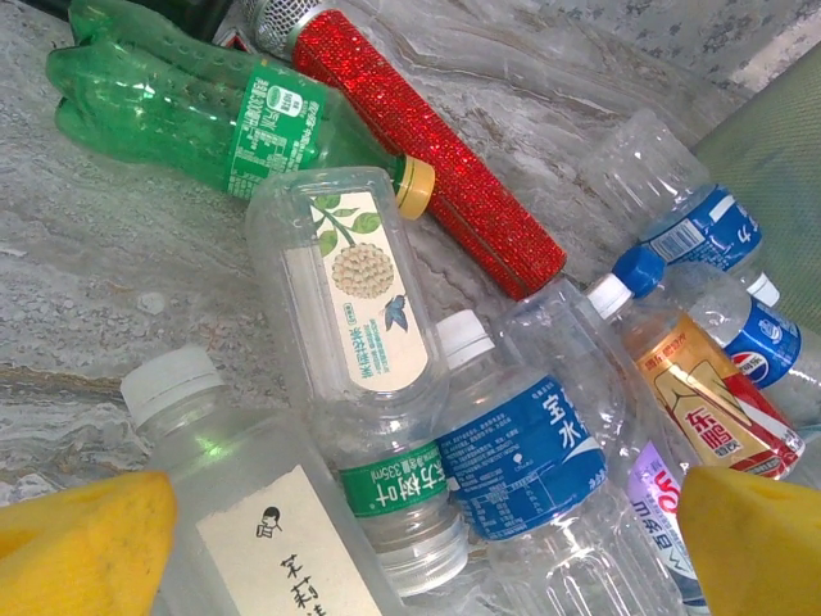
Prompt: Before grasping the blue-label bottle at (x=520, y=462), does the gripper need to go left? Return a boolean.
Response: False

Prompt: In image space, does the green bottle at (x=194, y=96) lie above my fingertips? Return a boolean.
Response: True

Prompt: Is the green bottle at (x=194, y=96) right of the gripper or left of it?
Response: Left

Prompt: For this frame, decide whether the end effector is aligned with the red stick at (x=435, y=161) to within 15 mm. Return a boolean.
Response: False

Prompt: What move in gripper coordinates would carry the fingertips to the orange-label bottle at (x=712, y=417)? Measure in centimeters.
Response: Right by 15 cm, down by 9 cm and forward by 14 cm

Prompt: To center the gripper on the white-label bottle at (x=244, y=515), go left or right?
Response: Left

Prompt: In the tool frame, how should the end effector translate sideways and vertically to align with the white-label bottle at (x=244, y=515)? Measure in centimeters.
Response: Left by 5 cm and down by 4 cm

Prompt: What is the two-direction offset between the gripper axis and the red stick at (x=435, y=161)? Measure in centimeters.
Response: Right by 1 cm and up by 3 cm

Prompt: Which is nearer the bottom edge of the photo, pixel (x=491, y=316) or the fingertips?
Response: The fingertips

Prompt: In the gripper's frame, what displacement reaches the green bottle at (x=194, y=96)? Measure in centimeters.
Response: Left by 9 cm, up by 6 cm and forward by 14 cm

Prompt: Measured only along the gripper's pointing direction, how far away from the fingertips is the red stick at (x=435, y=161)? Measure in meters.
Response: 0.21 m

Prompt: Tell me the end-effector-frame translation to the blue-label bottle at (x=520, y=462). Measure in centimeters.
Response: Right by 4 cm, down by 6 cm and forward by 8 cm

